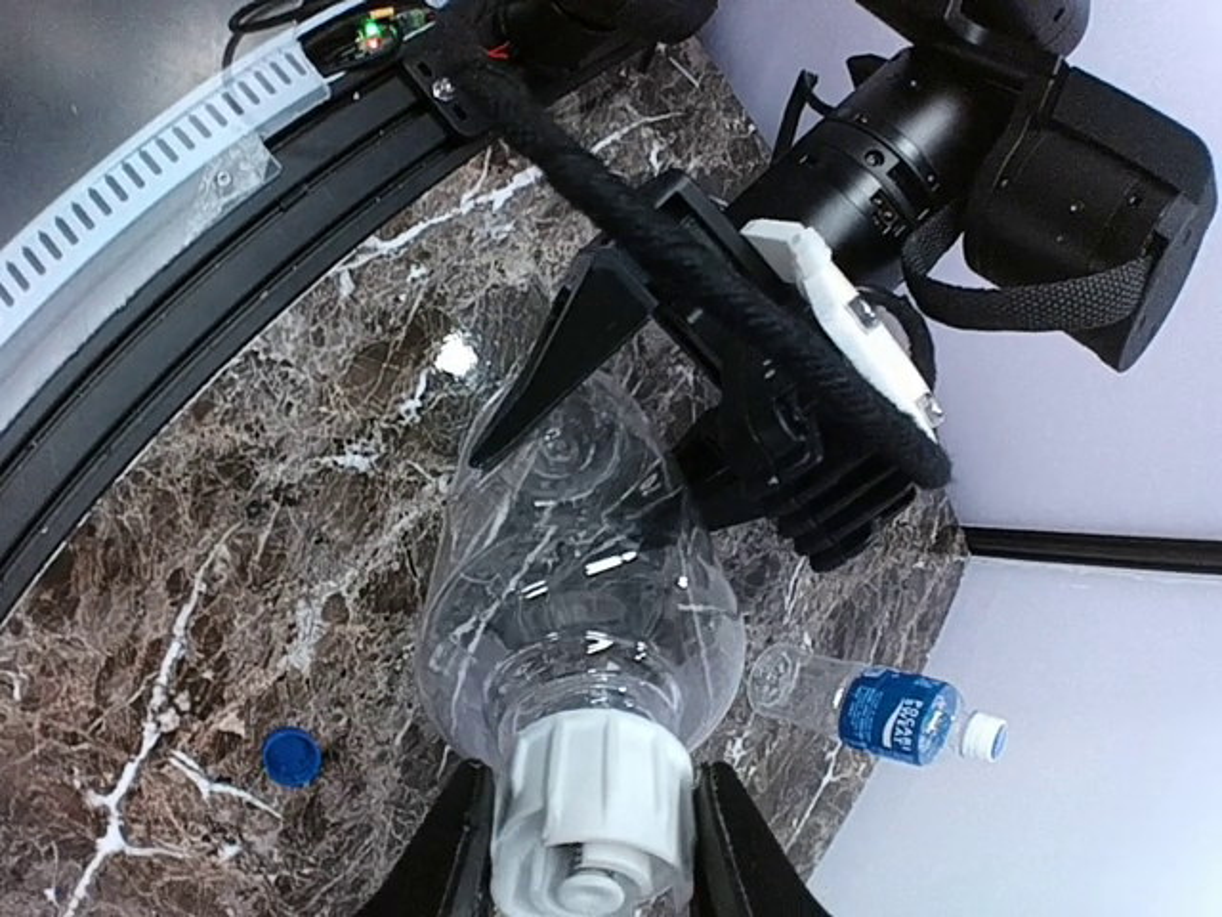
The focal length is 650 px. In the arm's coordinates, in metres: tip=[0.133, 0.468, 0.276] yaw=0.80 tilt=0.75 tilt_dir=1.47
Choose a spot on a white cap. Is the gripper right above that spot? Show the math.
White cap: at (596, 822)
Where the gripper would land: (594, 791)
Offset right in the image ≈ -0.011 m
Offset up in the image ≈ 0.007 m, after correcting for the viewing angle (in raw pixels, the point is below the landing spot)
Image right, in the arm's axes = (cos(yaw), sin(yaw)) = (cos(0.80), sin(0.80)) = (0.697, 0.717)
Image up, in the arm's axes = (-sin(yaw), cos(yaw)) = (-0.717, 0.697)
Move = offset right × image right + offset up × image up = -0.011 × (0.697, 0.717) + 0.007 × (-0.717, 0.697) = (-0.013, -0.003) m
Goal = tip + move = (0.133, 0.468) + (-0.013, -0.003) = (0.120, 0.465) m
Distance to move = √((-0.013)² + (-0.003)²) = 0.013 m
Lined up (within 0.02 m)? 0.013 < 0.02, so yes
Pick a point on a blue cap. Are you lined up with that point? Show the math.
Blue cap: at (291, 749)
Where the gripper would land: (594, 791)
Offset right in the image ≈ -0.010 m
Offset up in the image ≈ -0.103 m, after correcting for the viewing angle (in raw pixels, the point is above the landing spot)
Image right, in the arm's axes = (cos(yaw), sin(yaw)) = (cos(0.80), sin(0.80)) = (0.697, 0.717)
Image up, in the arm's axes = (-sin(yaw), cos(yaw)) = (-0.717, 0.697)
Move = offset right × image right + offset up × image up = -0.010 × (0.697, 0.717) + (-0.103) × (-0.717, 0.697) = (0.067, -0.079) m
Goal = tip + move = (0.133, 0.468) + (0.067, -0.079) = (0.200, 0.389) m
Distance to move = √(0.067² + (-0.079)²) = 0.104 m
Lined up (within 0.02 m)? 0.104 ≥ 0.02, so no
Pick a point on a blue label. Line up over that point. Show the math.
Blue label: at (898, 715)
Where the gripper would land: (594, 791)
Offset right in the image ≈ 0.333 m
Offset up in the image ≈ -0.122 m, after correcting for the viewing angle (in raw pixels, the point is above the landing spot)
Image right, in the arm's axes = (cos(yaw), sin(yaw)) = (cos(0.80), sin(0.80)) = (0.697, 0.717)
Image up, in the arm's axes = (-sin(yaw), cos(yaw)) = (-0.717, 0.697)
Move = offset right × image right + offset up × image up = 0.333 × (0.697, 0.717) + (-0.122) × (-0.717, 0.697) = (0.320, 0.154) m
Goal = tip + move = (0.133, 0.468) + (0.320, 0.154) = (0.453, 0.622) m
Distance to move = √(0.320² + 0.154²) = 0.355 m
Lined up to begin with (within 0.02 m)? 0.355 ≥ 0.02, so no
